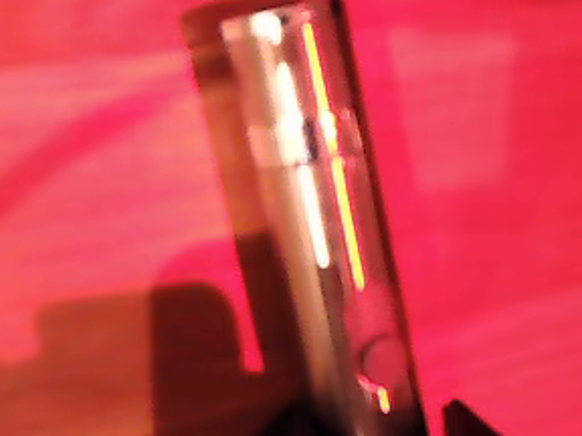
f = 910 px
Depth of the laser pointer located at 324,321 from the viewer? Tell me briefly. It's 11.9 centimetres away.
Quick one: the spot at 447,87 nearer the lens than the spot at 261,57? no
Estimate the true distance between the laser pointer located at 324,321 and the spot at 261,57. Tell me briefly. Close to 3.5 centimetres.
